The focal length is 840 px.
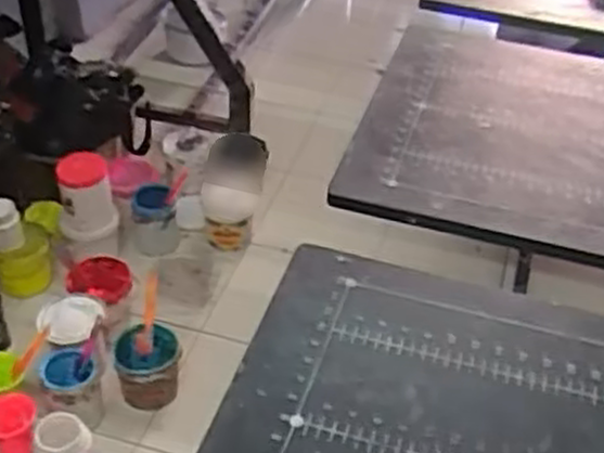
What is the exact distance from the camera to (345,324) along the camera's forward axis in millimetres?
713

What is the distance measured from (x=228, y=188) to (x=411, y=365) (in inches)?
53.75

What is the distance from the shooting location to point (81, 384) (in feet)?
4.904

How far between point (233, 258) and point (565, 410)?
1.294m

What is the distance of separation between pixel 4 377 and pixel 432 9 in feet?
3.219

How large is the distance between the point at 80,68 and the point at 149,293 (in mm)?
624

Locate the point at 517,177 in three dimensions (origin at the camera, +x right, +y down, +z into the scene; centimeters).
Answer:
(22.0, -5.0, 85.2)

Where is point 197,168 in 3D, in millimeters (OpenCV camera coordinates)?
(-248, -138, 2028)

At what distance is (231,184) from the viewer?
2.018 meters

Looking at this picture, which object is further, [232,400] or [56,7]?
[56,7]

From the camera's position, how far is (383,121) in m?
0.947

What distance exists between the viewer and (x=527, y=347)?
0.693m

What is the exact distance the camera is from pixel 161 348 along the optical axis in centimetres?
158.4

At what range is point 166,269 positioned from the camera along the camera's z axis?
1.874 m

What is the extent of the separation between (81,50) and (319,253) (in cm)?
211.1

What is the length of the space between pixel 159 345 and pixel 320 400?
975 mm

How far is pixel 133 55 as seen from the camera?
8.550ft

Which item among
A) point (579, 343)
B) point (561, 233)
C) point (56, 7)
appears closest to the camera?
point (579, 343)

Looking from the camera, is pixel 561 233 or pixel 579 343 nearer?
pixel 579 343

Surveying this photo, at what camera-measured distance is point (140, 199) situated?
1.873 metres

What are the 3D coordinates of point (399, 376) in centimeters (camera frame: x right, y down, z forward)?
(7.7, 11.9, 66.7)

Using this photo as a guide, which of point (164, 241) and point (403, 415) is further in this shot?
point (164, 241)

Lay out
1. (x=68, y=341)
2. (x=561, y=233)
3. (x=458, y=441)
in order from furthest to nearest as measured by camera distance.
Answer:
1. (x=68, y=341)
2. (x=561, y=233)
3. (x=458, y=441)
